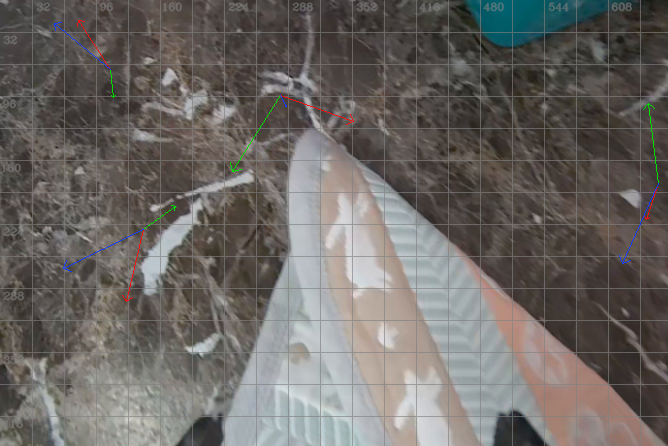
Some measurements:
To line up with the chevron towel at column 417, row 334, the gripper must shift right.
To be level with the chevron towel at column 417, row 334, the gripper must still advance 9.4 cm.
